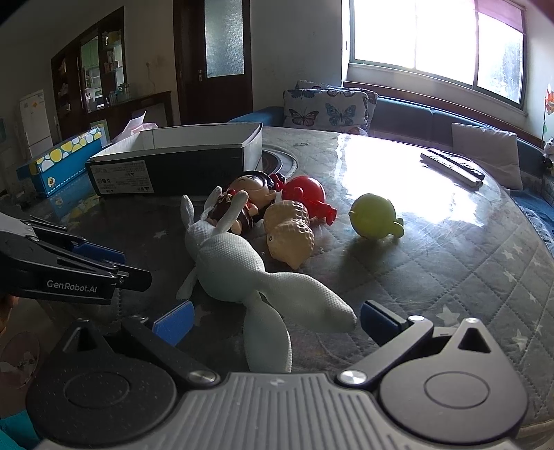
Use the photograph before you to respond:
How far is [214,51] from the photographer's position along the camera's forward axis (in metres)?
2.108

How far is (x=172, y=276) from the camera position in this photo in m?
0.241

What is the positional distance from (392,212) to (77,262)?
0.267 meters

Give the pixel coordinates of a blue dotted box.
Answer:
(59, 159)

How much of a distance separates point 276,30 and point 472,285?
224.3 centimetres

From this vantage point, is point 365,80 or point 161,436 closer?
point 161,436

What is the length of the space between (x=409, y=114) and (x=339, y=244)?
1801 millimetres

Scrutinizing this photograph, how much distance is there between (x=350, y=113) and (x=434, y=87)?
48.64 inches

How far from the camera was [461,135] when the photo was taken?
1.378 meters

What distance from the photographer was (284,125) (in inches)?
67.01

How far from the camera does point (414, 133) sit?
1574 millimetres

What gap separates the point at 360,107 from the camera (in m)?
1.480

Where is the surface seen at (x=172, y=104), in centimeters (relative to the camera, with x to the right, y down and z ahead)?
(-107.0, -141.0, 226.6)

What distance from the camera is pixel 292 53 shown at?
1.680m

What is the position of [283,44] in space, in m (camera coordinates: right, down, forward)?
(0.067, -1.588, 1.649)

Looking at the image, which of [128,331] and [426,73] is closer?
[128,331]

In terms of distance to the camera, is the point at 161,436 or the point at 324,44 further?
the point at 324,44

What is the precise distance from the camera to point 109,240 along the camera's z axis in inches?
11.45
